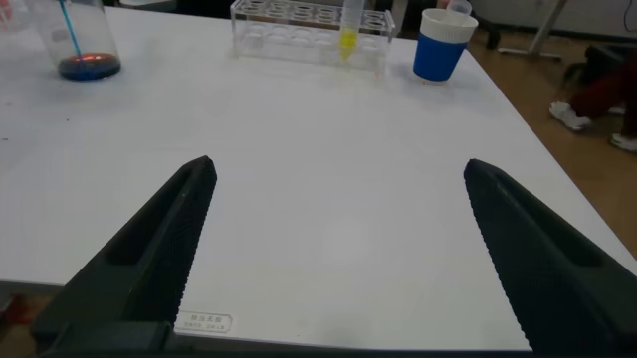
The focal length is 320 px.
**Hey, how wide's the cup at x=443, y=38, in inches?**
2.5

